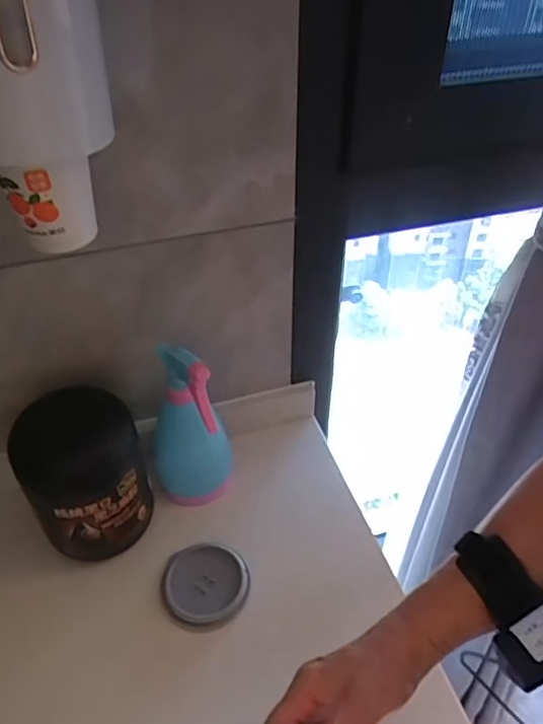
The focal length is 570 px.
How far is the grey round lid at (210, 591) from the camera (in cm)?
54.9
